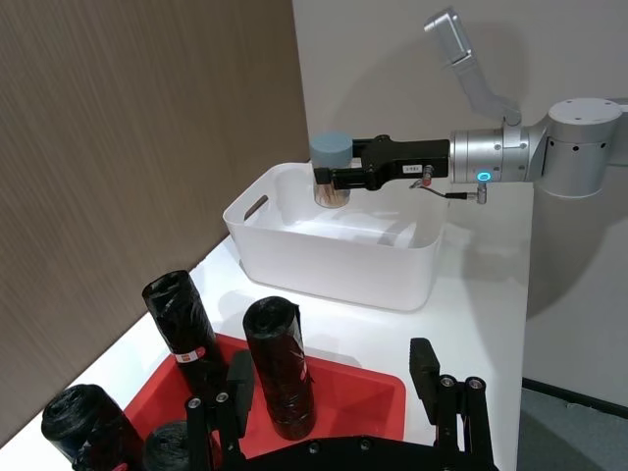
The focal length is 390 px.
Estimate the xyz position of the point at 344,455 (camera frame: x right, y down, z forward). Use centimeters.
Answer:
(1.0, 8.1, 13.8)

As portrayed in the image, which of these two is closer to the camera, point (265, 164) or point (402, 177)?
point (402, 177)

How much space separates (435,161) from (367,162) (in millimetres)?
74

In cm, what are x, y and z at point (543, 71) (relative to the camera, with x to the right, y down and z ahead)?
(38.7, -27.0, 65.1)

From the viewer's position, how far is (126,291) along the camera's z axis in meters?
0.528

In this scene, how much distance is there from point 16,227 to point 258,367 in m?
0.293

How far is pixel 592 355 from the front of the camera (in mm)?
924

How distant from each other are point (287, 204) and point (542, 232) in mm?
541

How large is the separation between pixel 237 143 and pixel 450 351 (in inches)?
18.98

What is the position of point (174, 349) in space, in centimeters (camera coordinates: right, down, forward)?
(-13.4, 11.4, 36.6)

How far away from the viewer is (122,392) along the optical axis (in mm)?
466

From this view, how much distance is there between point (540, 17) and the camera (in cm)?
61.3

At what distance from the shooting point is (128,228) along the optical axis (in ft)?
1.686

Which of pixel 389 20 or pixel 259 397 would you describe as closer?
pixel 259 397

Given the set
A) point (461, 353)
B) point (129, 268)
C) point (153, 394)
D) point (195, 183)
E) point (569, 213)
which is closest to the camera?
point (153, 394)

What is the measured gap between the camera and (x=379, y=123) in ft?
2.723

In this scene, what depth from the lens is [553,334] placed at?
0.936 m

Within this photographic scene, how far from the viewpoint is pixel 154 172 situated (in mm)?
536

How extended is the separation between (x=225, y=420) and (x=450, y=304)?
415 millimetres

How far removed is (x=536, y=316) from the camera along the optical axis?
930 millimetres

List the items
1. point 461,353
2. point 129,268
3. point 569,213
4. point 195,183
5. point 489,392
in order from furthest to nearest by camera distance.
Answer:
point 569,213, point 195,183, point 129,268, point 461,353, point 489,392

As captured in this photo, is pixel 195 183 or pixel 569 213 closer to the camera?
pixel 195 183

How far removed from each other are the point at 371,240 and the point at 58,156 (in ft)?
1.468
